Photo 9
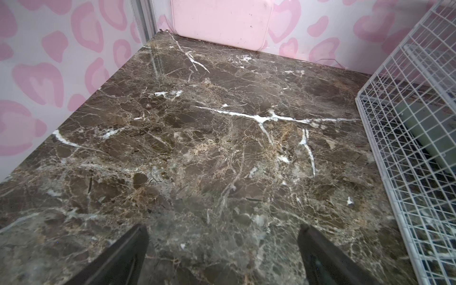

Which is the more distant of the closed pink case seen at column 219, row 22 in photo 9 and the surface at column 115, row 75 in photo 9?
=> The closed pink case seen at column 219, row 22 in photo 9 is more distant.
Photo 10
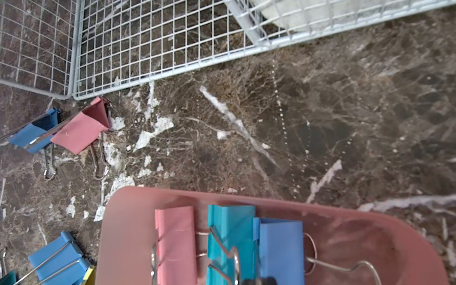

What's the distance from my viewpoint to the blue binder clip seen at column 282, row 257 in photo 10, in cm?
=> 12.0 cm or so.
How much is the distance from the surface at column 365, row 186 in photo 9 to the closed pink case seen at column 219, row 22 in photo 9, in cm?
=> Estimated: 36.6 cm.
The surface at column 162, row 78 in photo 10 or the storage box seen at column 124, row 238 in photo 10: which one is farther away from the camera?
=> the surface at column 162, row 78 in photo 10
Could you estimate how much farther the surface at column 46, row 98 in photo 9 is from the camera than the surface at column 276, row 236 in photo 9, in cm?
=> I'd say 7.1 cm.
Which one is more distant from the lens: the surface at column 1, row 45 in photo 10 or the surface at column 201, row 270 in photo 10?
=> The more distant is the surface at column 1, row 45 in photo 10.
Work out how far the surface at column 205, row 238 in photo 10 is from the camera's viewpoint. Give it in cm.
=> 17.0 cm.
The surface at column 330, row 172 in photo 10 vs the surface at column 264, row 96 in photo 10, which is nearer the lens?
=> Should be the surface at column 330, row 172 in photo 10.
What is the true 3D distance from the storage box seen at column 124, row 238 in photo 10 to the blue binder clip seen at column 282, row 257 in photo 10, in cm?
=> Just about 11.4 cm.
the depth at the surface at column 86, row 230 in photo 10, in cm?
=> About 24.1 cm from the camera.
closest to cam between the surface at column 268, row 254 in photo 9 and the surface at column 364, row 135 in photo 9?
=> I'd say the surface at column 268, row 254 in photo 9.
